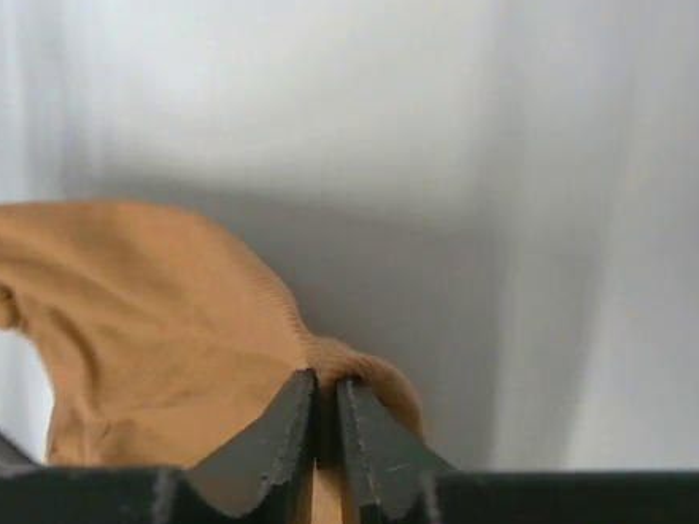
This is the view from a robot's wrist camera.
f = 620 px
point (688, 134) or point (175, 42) farther away:
Point (175, 42).
line length point (571, 132) to point (423, 43):
6.9 cm.
point (580, 53) distance from lens:
21.5 cm.
